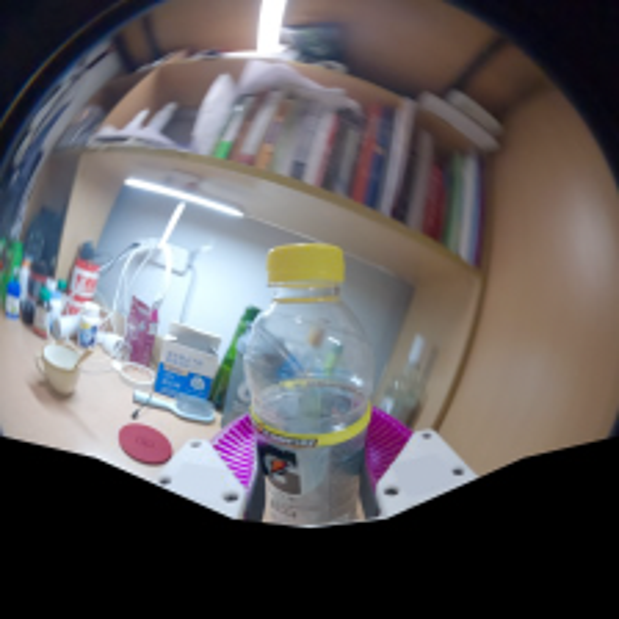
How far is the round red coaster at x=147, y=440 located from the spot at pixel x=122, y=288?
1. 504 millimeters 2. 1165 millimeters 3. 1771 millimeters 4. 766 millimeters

1

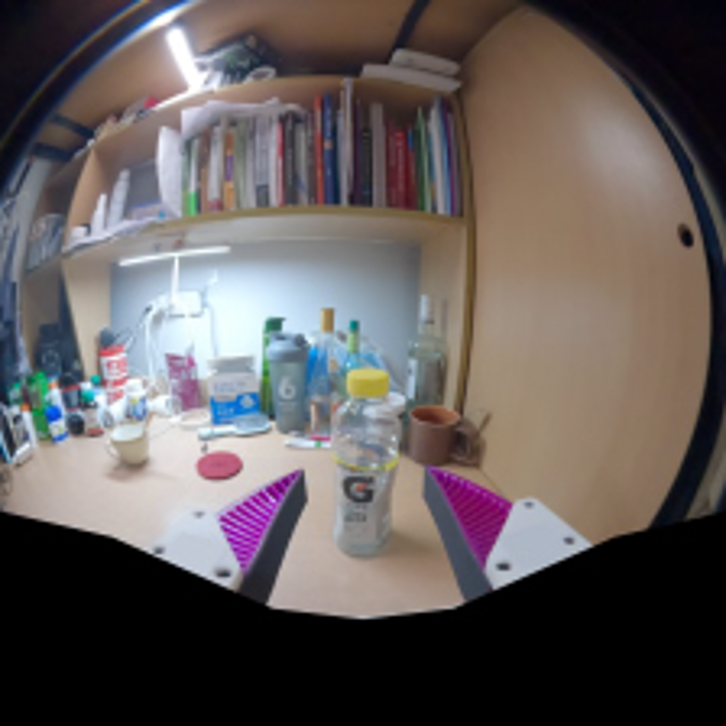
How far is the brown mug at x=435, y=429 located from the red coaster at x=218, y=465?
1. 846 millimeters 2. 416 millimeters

2

